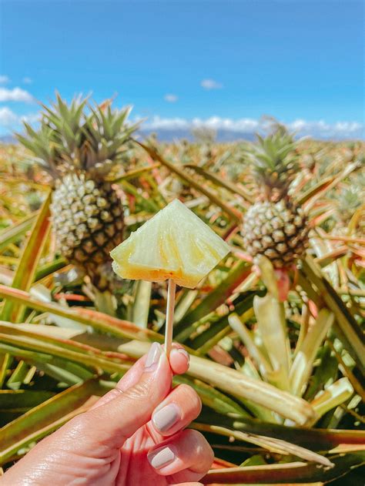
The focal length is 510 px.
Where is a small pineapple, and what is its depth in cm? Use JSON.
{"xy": [82, 179], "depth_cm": 77.8}
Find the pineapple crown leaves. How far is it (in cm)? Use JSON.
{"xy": [78, 136], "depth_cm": 78.5}
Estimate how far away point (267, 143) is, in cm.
80.9
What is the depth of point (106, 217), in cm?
74.9
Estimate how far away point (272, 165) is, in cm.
80.7
